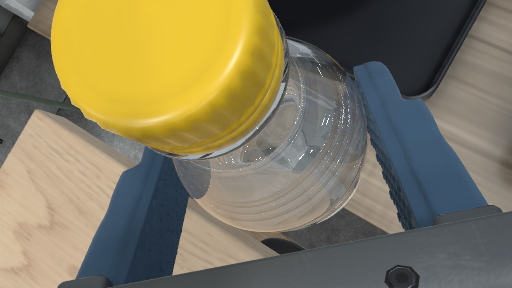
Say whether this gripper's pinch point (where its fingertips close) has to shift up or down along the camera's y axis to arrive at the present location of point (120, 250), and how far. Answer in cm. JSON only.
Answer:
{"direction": "down", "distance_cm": 3.7}

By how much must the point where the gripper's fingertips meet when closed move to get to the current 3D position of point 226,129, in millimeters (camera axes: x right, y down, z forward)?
(-10, 9, -92)

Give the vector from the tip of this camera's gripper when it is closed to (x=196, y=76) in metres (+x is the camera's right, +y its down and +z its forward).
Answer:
(-0.013, 0.003, -0.102)

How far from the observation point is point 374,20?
321 mm

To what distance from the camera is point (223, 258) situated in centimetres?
34.2

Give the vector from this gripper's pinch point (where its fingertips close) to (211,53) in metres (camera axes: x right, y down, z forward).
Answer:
(-0.011, 0.000, -0.102)

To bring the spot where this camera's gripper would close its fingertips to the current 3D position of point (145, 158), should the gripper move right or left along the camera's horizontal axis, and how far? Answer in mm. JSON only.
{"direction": "left", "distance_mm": 41}

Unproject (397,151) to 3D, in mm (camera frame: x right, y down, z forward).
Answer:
(34, 2, 101)

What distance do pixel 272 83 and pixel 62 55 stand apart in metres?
0.030

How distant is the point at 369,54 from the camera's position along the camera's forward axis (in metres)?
0.317

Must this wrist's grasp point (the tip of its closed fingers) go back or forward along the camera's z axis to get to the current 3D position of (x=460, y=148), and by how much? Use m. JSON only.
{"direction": "forward", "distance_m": 0.142}

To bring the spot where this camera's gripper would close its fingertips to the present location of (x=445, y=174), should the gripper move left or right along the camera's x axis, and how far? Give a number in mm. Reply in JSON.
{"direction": "right", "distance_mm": 36}

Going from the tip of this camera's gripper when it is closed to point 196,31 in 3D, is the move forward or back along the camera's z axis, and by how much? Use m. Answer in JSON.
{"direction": "back", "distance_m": 0.101}

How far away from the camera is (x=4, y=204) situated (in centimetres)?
39.9

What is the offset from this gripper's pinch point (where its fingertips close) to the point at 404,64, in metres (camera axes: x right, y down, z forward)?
(0.105, -0.048, 0.156)

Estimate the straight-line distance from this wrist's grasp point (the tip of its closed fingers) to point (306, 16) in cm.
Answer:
20.4

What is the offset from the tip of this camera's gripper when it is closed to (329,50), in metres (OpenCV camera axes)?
(0.052, -0.062, 0.171)

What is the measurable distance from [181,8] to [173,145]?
20 mm

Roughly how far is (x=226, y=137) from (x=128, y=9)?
0.076ft

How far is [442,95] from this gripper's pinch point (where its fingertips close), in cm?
20.1
